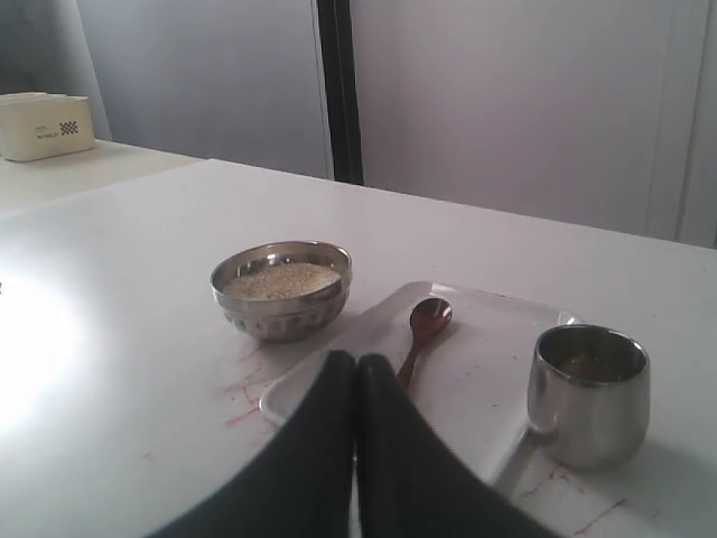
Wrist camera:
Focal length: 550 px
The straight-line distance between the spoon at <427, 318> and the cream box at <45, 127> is 147.4 centimeters.
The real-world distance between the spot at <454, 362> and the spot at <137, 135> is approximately 204.0 centimeters.
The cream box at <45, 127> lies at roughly 158.9 centimeters from the camera.
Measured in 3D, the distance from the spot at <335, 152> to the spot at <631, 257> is 96.2 centimeters.
